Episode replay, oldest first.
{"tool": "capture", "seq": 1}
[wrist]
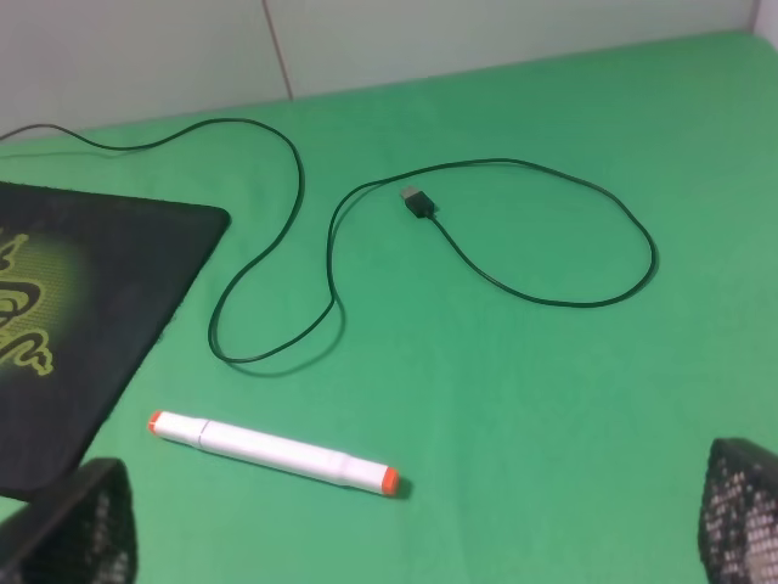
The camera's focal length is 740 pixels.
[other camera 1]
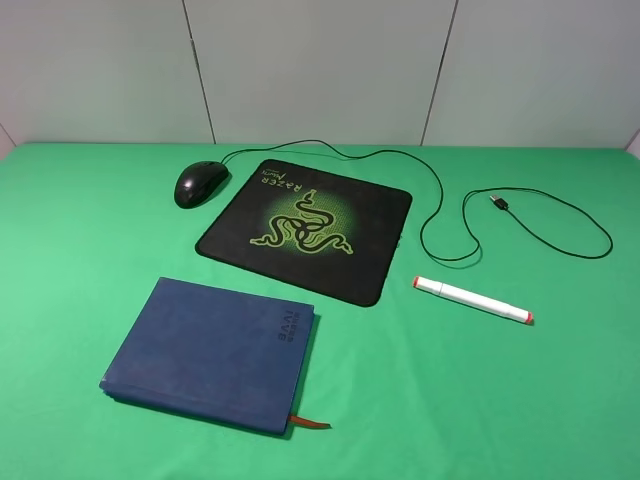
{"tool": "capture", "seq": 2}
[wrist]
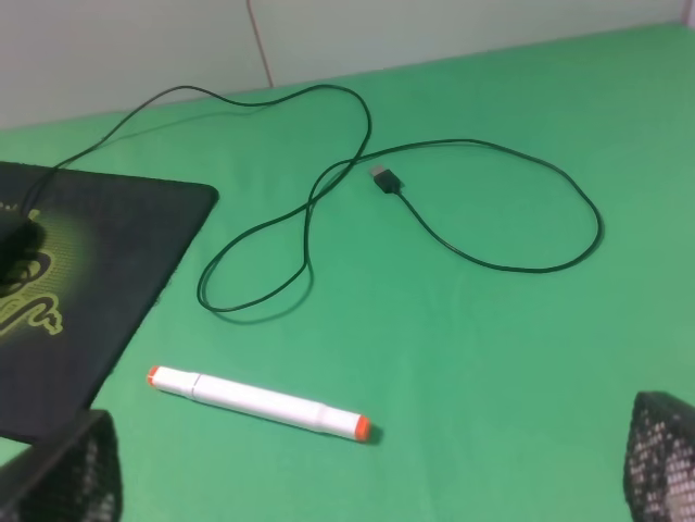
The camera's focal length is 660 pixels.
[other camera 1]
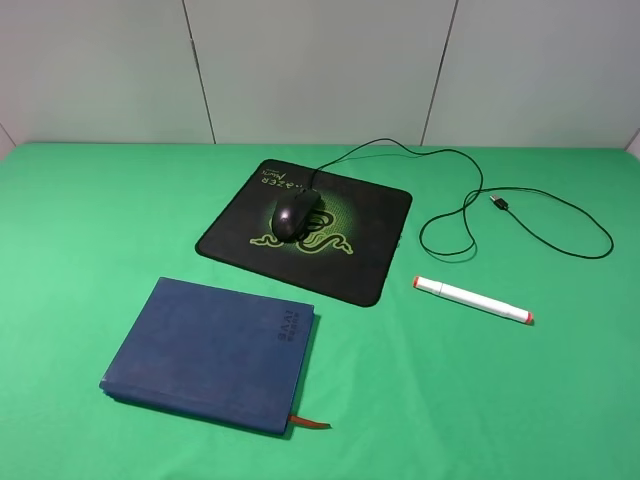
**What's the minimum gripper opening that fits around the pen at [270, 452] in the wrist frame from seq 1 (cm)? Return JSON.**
{"estimate_cm": 1.7}

